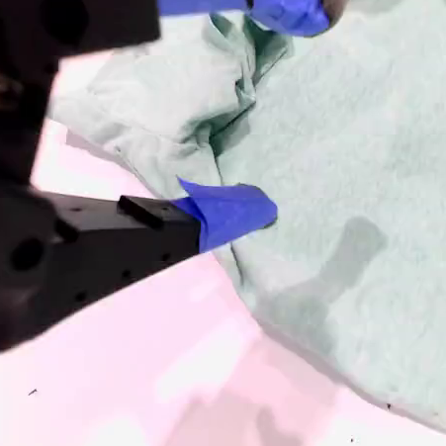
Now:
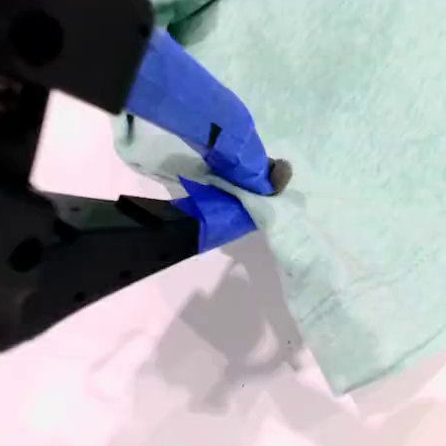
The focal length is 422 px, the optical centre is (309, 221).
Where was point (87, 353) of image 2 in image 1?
out of view
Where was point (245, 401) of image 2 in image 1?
out of view
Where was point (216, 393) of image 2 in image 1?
out of view
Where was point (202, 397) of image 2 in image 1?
out of view
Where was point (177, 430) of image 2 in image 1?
out of view
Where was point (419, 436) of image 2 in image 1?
out of view
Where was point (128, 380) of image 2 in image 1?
out of view
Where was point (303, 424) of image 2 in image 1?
out of view
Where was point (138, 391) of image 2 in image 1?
out of view
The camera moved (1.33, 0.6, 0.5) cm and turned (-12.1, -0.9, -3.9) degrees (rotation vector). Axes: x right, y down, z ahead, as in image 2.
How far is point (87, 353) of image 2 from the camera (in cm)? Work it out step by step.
In image 1: out of view, so can't triangulate
Estimated depth ≈ 15.3 cm
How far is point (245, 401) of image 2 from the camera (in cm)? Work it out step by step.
In image 1: out of view, so can't triangulate
Estimated depth ≈ 12.5 cm
